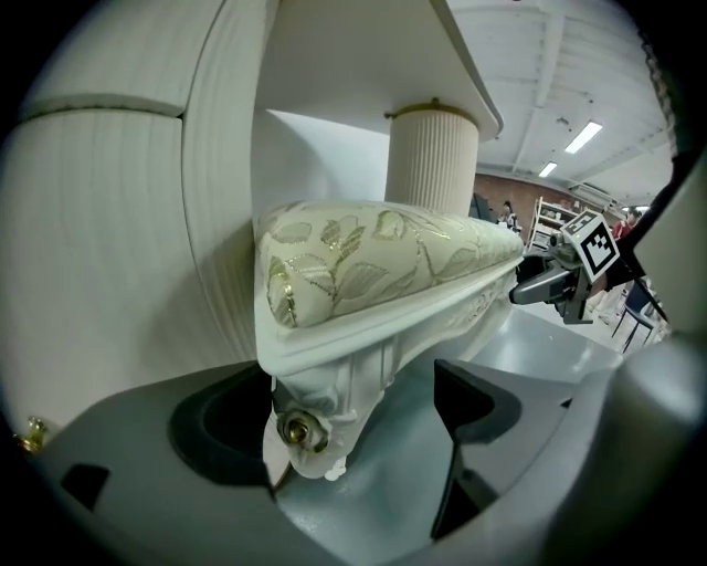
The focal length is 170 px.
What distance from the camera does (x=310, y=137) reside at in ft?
1.64

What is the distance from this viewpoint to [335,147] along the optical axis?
0.59 metres

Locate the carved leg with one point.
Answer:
[320, 409]

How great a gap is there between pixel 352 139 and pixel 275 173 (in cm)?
42.2

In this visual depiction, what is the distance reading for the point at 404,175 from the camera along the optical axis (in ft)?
1.35

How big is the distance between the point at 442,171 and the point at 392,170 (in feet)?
0.48

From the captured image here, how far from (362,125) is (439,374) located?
98.2 cm

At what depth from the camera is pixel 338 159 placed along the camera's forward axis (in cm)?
63.2

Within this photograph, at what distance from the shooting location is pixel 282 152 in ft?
1.49

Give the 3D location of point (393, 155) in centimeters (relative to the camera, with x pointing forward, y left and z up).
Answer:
(42.1, -11.2, 37.3)

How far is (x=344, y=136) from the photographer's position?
1.963 feet

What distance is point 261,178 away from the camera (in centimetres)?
44.1

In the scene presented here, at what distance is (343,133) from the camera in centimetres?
58.6

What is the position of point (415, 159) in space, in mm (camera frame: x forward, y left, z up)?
(373, -159, 323)

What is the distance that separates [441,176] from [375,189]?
22.76 inches
